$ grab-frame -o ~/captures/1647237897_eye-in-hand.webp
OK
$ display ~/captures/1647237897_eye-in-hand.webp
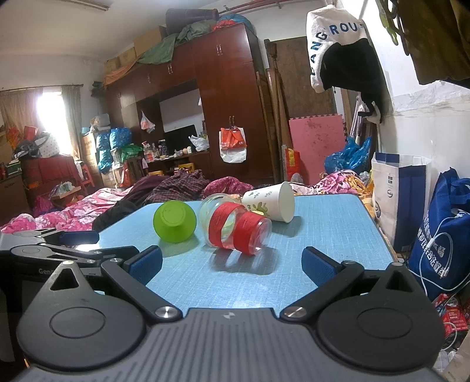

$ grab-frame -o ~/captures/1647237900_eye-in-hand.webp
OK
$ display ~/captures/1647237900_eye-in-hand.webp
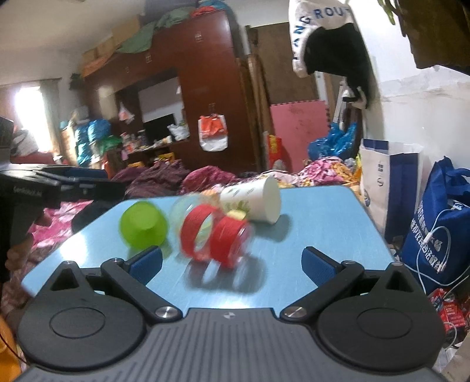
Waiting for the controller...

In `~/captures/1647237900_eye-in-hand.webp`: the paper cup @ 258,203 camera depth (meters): 0.30
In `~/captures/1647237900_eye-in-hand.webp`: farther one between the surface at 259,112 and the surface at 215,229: surface at 259,112
